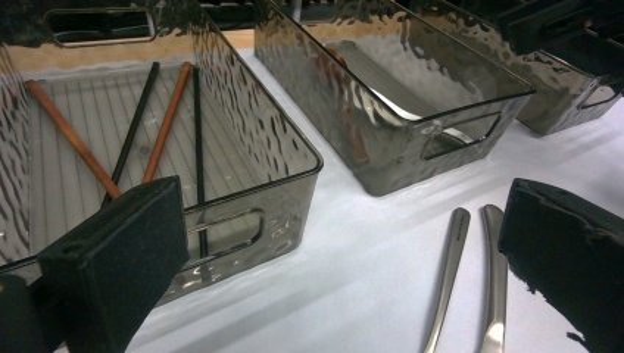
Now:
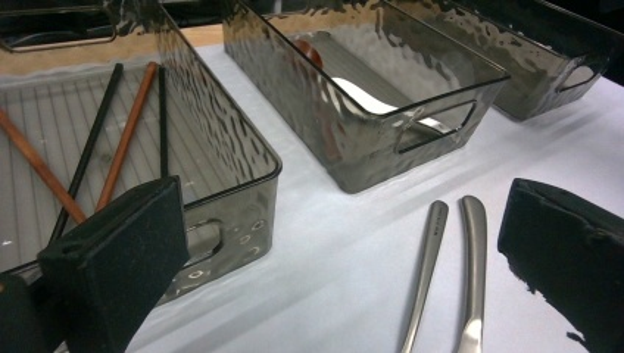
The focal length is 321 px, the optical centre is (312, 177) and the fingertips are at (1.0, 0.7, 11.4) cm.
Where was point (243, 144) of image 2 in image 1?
[281, 142]
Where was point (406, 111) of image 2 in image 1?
[435, 119]
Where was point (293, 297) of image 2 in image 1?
[321, 291]
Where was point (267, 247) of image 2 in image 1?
[297, 242]
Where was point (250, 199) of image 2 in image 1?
[292, 192]
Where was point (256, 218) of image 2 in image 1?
[293, 211]
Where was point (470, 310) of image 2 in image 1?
[492, 314]
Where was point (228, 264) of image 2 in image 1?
[262, 255]
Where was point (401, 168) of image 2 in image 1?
[424, 174]
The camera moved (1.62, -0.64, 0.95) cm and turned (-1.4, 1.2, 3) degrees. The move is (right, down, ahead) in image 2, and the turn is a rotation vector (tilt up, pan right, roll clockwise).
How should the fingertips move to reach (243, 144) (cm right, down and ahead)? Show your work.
Match in image 1: (281, 142)
Lens distortion: small
Corrected for the turn = (281, 142) rotated by (1.4, -1.2, -3) degrees = (272, 136)
Parallax in x = 272 − 243 = 29 px
Pixels from centre = 272 − 312 = -40 px
Depth = (focal length × move right − pixels from centre × move ahead) / parallax = (321 × 1.62 − (-40) × 0.95) / 29 = (520.02 − (-38)) / 29 = 558.02 / 29 = 19.2 cm
Right of the camera = (x − centre x) × depth / focal length = (243 − 312) × 19.2 / 321 = -4.1 cm
Down from the camera = (y − centre y) × depth / focal length = (144 − 177) × 19.2 / 321 = -2.0 cm
Offset = (right, down, depth) − fingertips = (-4.1, -2.0, 19.2) − (1.0, 0.7, 11.4) = (-5.1, -2.7, 7.8) cm
Between the fingers? no
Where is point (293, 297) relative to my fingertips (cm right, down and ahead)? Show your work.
Match in image 1: (321, 291)
Lens distortion: small
Corrected for the turn = (321, 291) rotated by (1.4, -1.2, -3) degrees = (320, 282)
Parallax in x = 320 − 293 = 27 px
Pixels from centre = 320 − 312 = 8 px
Depth = (focal length × move right − pixels from centre × move ahead) / parallax = (321 × 1.62 − 8 × 0.95) / 27 = (520.02 − 7.6) / 27 = 512.42 / 27 = 19.0 cm
Right of the camera = (x − centre x) × depth / focal length = (293 − 312) × 19.0 / 321 = -1.1 cm
Down from the camera = (y − centre y) × depth / focal length = (297 − 177) × 19.0 / 321 = 7.1 cm
Offset = (right, down, depth) − fingertips = (-1.1, 7.1, 19.0) − (1.0, 0.7, 11.4) = (-2.1, 6.4, 7.6) cm
Between the fingers? no
